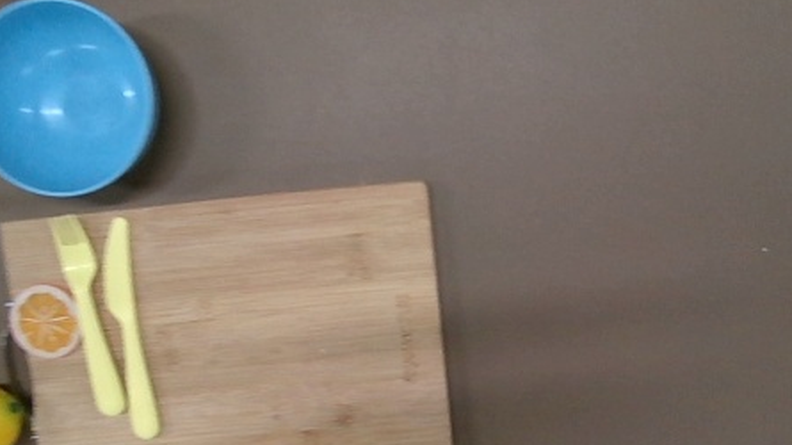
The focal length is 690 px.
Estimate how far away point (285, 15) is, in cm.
51.4
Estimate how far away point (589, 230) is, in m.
0.53
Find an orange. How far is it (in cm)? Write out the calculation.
Pixel: (43, 310)
Edges: (44, 285), (44, 356)
Apparent size = 356 - 285 = 71 px
Physical size: about 5.6 cm
Depth = focal length * physical size / apparent size = 690 * 5.6 / 71 = 54.4 cm
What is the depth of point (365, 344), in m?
0.53
